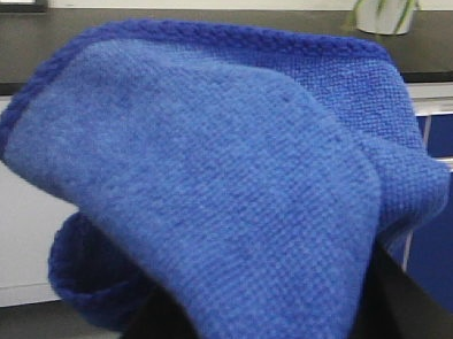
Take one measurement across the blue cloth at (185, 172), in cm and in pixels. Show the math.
Physical size ~ 7.6 cm
Edges: (22, 89), (368, 266)
Size in pixels = sqrt((368 - 22)**2 + (266 - 89)**2) = 389 px
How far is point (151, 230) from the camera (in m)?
0.092
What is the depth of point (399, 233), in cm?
11.6
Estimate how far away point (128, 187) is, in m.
0.096
